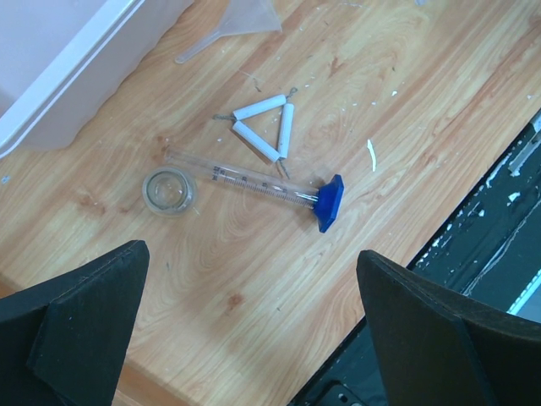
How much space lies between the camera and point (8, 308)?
0.076 meters

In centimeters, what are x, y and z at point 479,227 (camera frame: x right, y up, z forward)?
(23.2, -2.7, 41.5)

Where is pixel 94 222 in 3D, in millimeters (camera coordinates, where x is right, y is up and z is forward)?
(-170, -18, 342)

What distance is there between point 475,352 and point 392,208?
1.112ft

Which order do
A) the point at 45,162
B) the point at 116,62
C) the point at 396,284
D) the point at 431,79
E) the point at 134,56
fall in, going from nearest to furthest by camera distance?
1. the point at 396,284
2. the point at 116,62
3. the point at 134,56
4. the point at 45,162
5. the point at 431,79

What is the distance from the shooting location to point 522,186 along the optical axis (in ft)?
1.396

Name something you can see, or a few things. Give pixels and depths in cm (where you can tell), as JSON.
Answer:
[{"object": "triangle", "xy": [264, 127], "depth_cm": 37.2}, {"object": "beaker", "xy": [168, 189]}, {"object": "rod", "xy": [243, 176], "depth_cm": 36.0}, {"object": "funnel", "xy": [238, 19], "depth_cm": 36.7}, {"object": "blue clip", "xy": [329, 201], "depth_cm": 33.7}]

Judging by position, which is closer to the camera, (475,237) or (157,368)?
(157,368)

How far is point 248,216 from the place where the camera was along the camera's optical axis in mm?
369

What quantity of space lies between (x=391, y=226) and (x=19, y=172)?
375 millimetres

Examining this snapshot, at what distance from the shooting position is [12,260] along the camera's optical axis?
32.8 cm

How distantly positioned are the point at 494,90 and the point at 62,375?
1.578 feet

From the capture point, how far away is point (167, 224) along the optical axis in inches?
13.93

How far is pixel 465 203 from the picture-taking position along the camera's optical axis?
0.414 m

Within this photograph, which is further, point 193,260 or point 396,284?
point 193,260

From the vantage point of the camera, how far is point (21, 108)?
19.8 centimetres

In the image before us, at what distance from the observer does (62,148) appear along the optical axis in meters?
0.336

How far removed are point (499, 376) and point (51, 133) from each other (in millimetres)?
302
